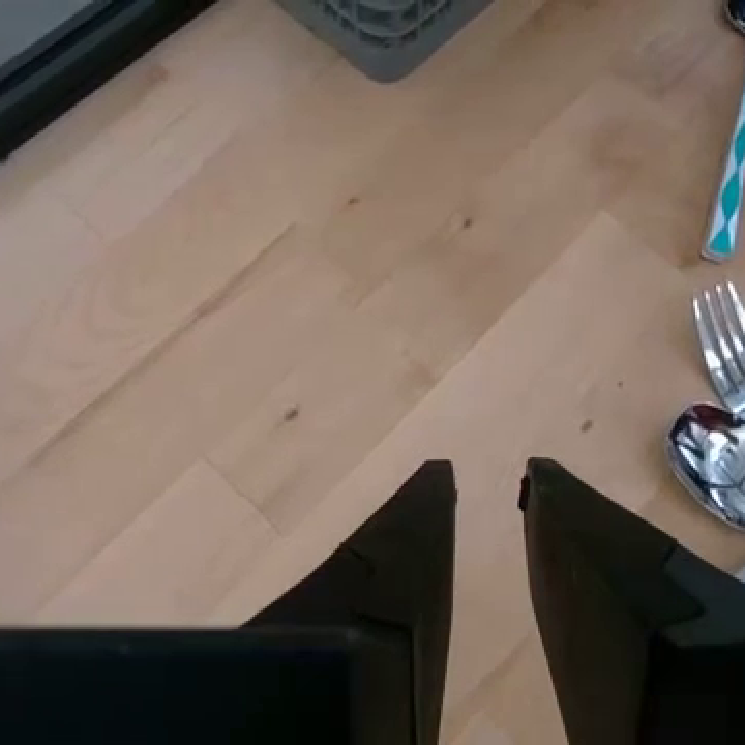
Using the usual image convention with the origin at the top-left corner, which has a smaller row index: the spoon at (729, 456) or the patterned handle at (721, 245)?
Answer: the patterned handle
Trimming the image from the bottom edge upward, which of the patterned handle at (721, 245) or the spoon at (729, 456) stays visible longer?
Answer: the patterned handle
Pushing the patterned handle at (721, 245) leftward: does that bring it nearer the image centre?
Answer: yes
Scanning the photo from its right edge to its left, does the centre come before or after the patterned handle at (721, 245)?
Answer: after
